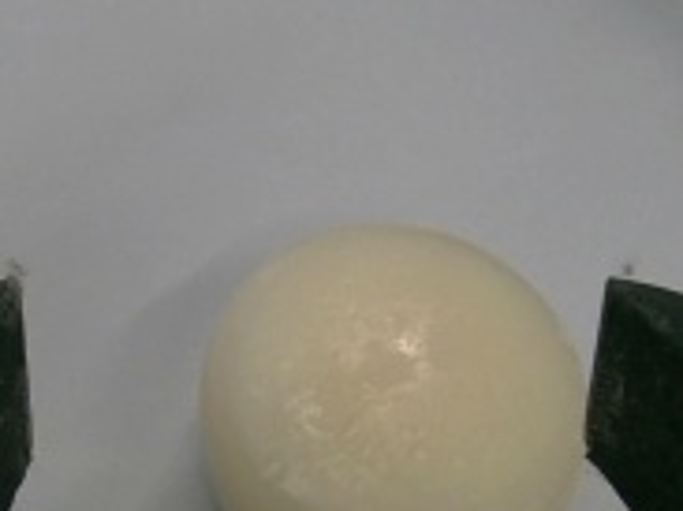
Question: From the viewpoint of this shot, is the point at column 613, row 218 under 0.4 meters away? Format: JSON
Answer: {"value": true}

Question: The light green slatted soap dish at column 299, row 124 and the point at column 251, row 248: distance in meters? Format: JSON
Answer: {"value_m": null}

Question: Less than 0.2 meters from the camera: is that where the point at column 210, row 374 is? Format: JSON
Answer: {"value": true}

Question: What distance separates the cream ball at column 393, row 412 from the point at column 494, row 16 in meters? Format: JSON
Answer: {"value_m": 0.154}

